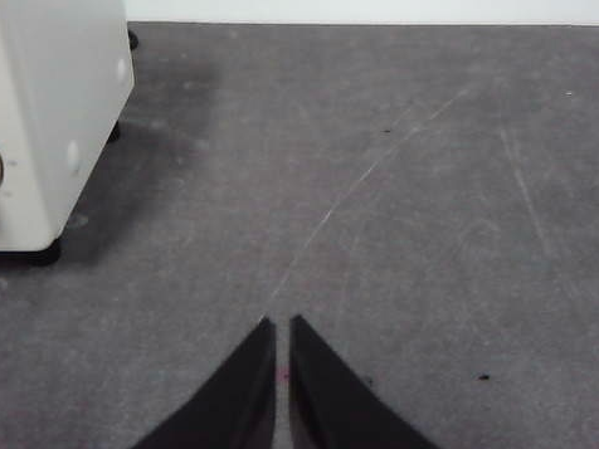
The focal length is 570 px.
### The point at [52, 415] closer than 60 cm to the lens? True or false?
True

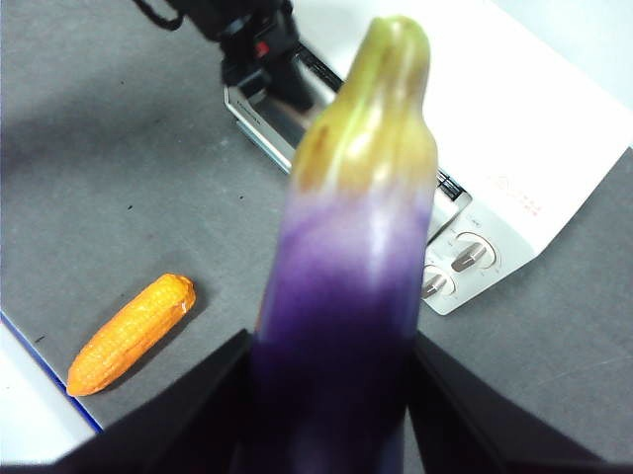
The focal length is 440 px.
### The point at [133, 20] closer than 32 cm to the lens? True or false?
False

